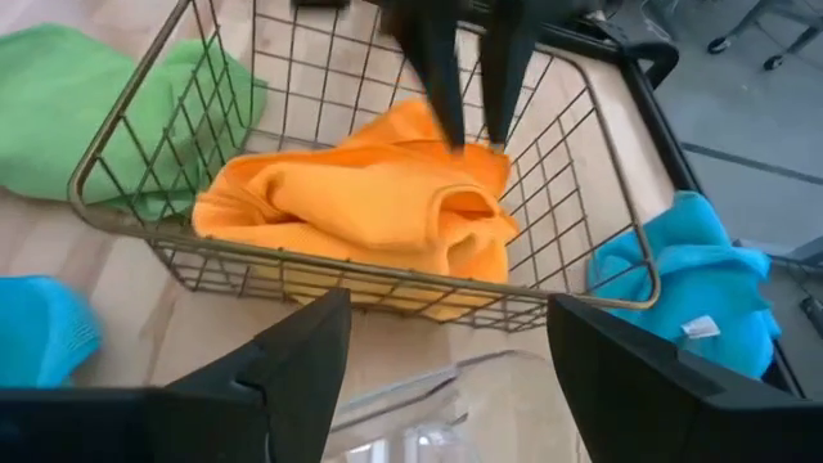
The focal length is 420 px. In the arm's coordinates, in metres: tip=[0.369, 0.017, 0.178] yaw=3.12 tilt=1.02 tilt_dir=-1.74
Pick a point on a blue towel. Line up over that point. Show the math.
Blue towel: pixel (713, 272)
Spot straight below the gripper: (359, 440)
Offset right in the picture ≈ 0.250 m
Offset up in the picture ≈ 0.116 m
Picture right, in the arm's axes = (cos(yaw), sin(yaw)) = (cos(3.12), sin(3.12)) = (-1.000, 0.022)
Picture up, in the arm's axes = (-sin(yaw), cos(yaw)) = (-0.022, -1.000)
Move = offset right · picture right + offset up · picture up = 0.250 · (-1.000, 0.022) + 0.116 · (-0.022, -1.000) = (-0.253, -0.111) m
New position = tip + move = (0.369, 0.017) + (-0.253, -0.111) = (0.116, -0.094) m
Distance to move = √((-0.253)² + (-0.111)²) = 0.276 m
Lined up before the move (within 0.02 m)? 0.276 ≥ 0.02, so no
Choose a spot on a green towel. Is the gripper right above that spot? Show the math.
Green towel: pixel (64, 75)
Spot straight below the gripper: (359, 440)
Offset right in the picture ≈ -0.256 m
Offset up in the picture ≈ 0.239 m
Picture right, in the arm's axes = (cos(yaw), sin(yaw)) = (cos(3.12), sin(3.12)) = (-1.000, 0.022)
Picture up, in the arm's axes = (-sin(yaw), cos(yaw)) = (-0.022, -1.000)
Move = offset right · picture right + offset up · picture up = -0.256 · (-1.000, 0.022) + 0.239 · (-0.022, -1.000) = (0.251, -0.245) m
New position = tip + move = (0.369, 0.017) + (0.251, -0.245) = (0.620, -0.228) m
Distance to move = √(0.251² + (-0.245)²) = 0.351 m
Lined up (within 0.02 m)? 0.351 ≥ 0.02, so no
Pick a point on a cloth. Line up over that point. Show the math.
Cloth: pixel (381, 201)
Spot straight below the gripper: (359, 440)
Offset right in the picture ≈ -0.011 m, after correcting for the viewing angle (in raw pixels, the point is right of the landing spot)
Offset up in the picture ≈ 0.098 m
Picture right, in the arm's axes = (cos(yaw), sin(yaw)) = (cos(3.12), sin(3.12)) = (-1.000, 0.022)
Picture up, in the arm's axes = (-sin(yaw), cos(yaw)) = (-0.022, -1.000)
Move = offset right · picture right + offset up · picture up = -0.011 · (-1.000, 0.022) + 0.098 · (-0.022, -1.000) = (0.009, -0.098) m
New position = tip + move = (0.369, 0.017) + (0.009, -0.098) = (0.378, -0.081) m
Distance to move = √(0.009² + (-0.098)²) = 0.098 m
Lined up before the move (within 0.02 m)? 0.098 ≥ 0.02, so no
